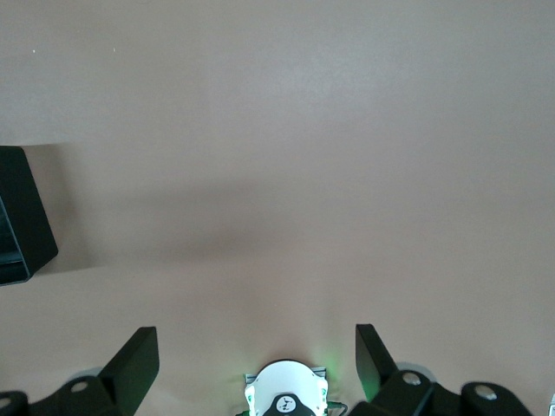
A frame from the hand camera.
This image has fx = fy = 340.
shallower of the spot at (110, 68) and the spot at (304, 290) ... spot at (110, 68)
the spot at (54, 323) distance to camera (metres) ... 0.71
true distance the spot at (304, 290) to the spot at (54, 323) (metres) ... 0.54
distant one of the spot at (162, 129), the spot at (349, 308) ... spot at (349, 308)
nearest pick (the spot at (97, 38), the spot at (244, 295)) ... spot at (97, 38)
